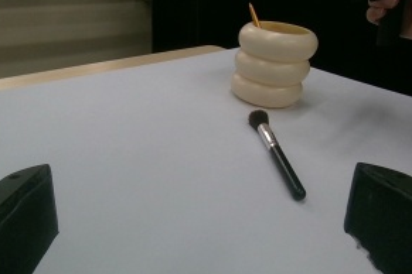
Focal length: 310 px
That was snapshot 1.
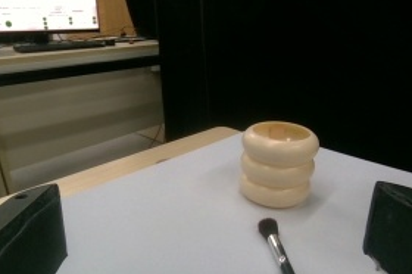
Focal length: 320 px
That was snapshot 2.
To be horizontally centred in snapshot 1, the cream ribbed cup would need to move left.
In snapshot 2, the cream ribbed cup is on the right.
